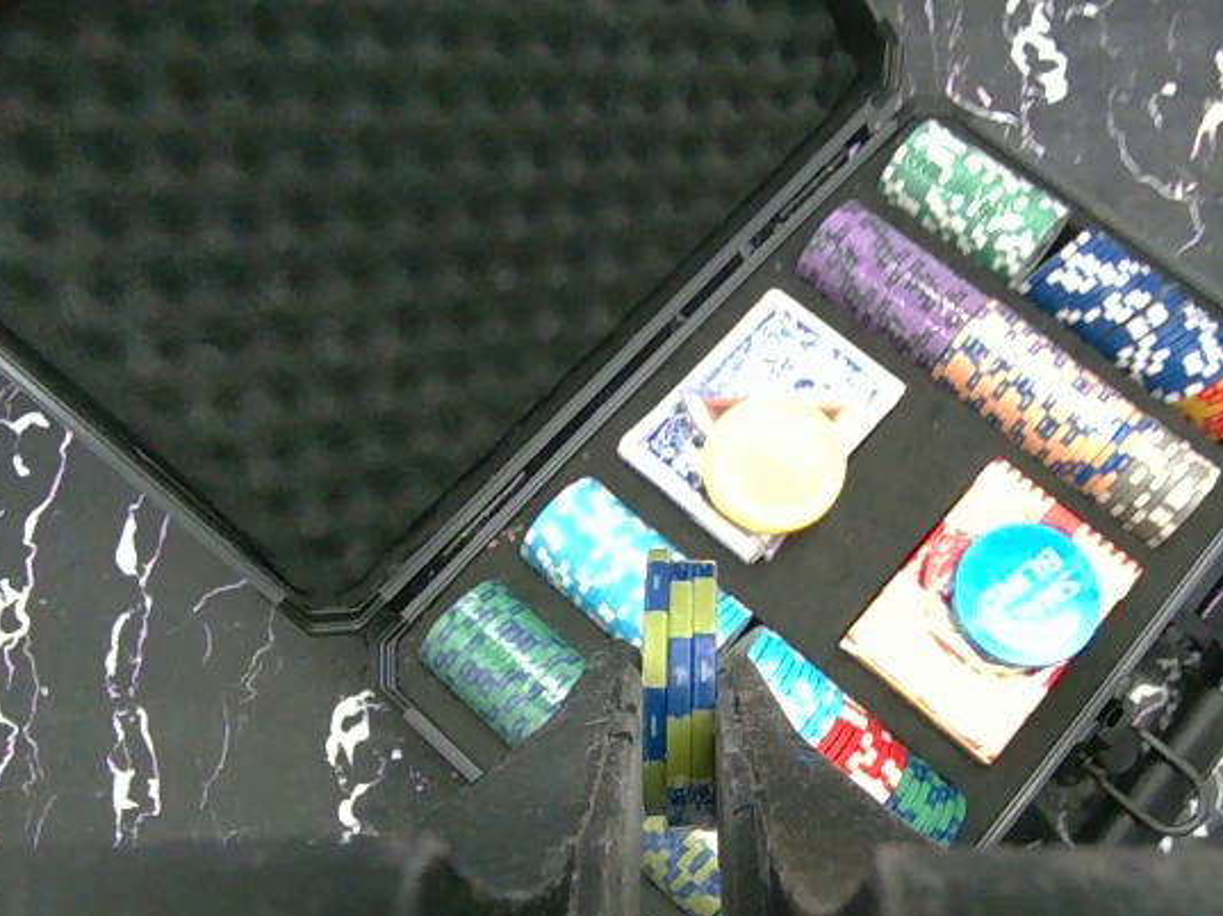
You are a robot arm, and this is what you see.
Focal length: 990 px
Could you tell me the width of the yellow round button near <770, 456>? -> Around 51 mm.
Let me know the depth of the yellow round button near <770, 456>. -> Around 348 mm.
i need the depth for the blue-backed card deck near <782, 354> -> Around 372 mm.
